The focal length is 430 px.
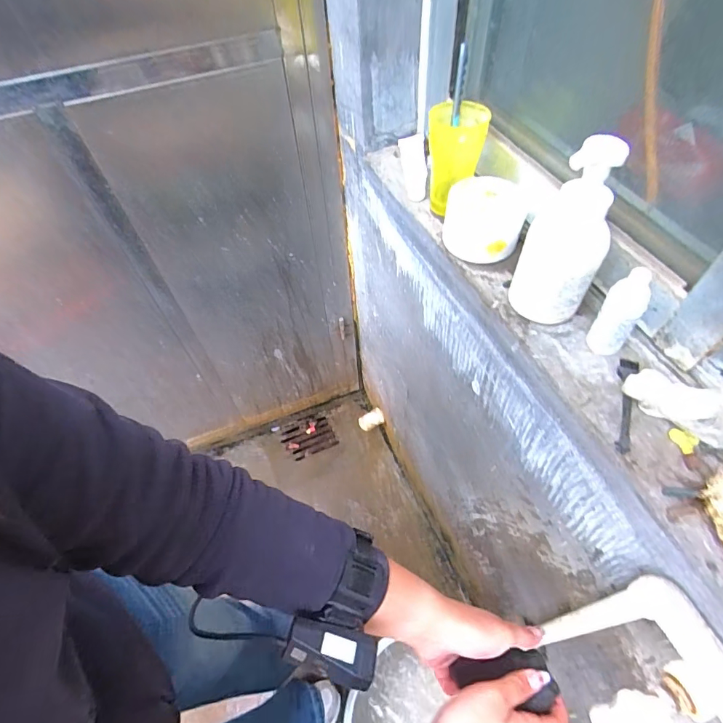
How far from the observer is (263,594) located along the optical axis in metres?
0.347

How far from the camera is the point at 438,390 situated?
85.1 centimetres

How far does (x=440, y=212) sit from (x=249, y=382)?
0.808 meters

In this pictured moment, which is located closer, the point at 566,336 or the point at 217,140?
the point at 566,336

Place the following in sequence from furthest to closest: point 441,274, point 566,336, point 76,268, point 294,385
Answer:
point 294,385
point 76,268
point 441,274
point 566,336

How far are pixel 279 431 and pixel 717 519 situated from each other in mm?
1368

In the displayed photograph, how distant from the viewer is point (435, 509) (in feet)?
4.007

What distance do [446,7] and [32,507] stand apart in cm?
74.1

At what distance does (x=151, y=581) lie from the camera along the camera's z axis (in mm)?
315

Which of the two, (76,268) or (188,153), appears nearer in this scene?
(188,153)

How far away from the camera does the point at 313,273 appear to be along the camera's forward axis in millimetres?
1072

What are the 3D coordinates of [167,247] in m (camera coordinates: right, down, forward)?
(-0.393, -0.231, 0.878)

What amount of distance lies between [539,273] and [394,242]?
33.8 centimetres

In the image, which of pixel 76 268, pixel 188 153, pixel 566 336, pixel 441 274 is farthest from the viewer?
pixel 76 268

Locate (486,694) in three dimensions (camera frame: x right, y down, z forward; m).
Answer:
(0.108, 0.289, 0.375)

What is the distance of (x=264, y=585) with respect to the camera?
1.119ft

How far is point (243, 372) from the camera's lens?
1.217m

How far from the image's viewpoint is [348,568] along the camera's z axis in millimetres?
363

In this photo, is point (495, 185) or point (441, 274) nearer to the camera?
point (495, 185)

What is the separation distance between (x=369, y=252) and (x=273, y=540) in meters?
0.716

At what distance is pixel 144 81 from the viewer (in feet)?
2.132

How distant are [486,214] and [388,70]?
0.280m

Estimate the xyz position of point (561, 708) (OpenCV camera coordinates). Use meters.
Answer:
(0.185, 0.321, 0.399)
